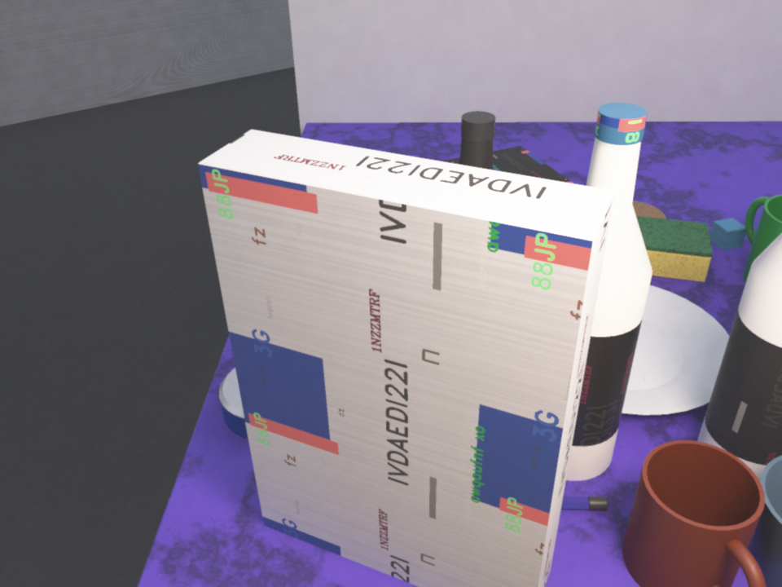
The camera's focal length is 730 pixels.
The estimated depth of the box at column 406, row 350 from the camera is 40.3 cm.
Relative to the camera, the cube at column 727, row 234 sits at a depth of 87.9 cm.
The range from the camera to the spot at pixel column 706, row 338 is 73.1 cm.
